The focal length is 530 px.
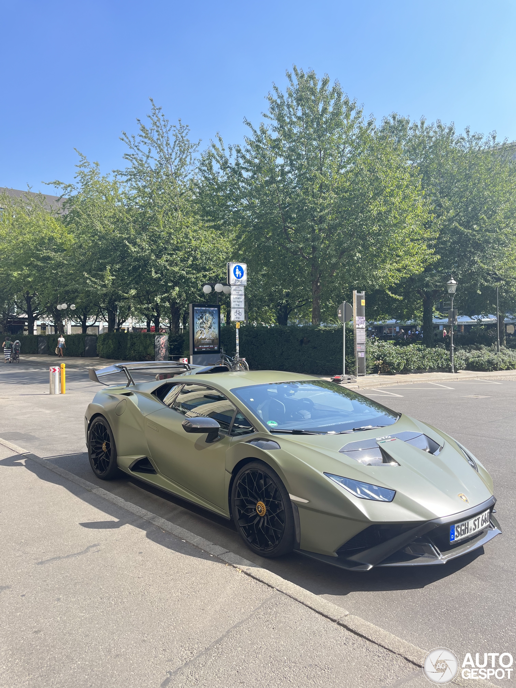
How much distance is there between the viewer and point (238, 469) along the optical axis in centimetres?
392

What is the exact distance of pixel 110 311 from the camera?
36.0 m

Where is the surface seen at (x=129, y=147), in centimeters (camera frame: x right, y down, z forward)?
(-694, -1060, 2861)

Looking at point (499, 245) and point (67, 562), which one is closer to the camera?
point (67, 562)

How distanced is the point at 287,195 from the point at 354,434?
707 inches

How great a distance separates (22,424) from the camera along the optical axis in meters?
9.81

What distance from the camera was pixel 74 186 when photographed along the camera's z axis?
34906 millimetres

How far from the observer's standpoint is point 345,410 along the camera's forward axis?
4.48 meters

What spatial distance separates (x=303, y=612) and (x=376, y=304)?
2982 cm

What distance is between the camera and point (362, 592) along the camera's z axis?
3248 mm

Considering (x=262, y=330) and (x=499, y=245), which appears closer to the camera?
(x=262, y=330)

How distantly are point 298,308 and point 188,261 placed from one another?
10641 mm

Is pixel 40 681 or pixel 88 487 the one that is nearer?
pixel 40 681

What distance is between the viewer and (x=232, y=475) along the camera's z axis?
13.0 feet

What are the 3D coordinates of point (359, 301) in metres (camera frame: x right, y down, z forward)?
(3.68, -1.54, 19.20)

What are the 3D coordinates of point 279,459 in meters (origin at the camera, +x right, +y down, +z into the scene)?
(0.15, 0.79, 3.59)

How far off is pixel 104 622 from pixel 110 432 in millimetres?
2924

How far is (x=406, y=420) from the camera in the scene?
455 cm

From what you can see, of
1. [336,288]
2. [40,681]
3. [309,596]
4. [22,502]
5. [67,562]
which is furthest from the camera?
[336,288]

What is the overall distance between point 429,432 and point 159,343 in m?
23.6

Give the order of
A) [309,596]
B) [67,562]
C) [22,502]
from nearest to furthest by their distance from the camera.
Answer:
[309,596] < [67,562] < [22,502]

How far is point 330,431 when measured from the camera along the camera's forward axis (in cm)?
399

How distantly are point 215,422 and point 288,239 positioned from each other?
18.1 metres
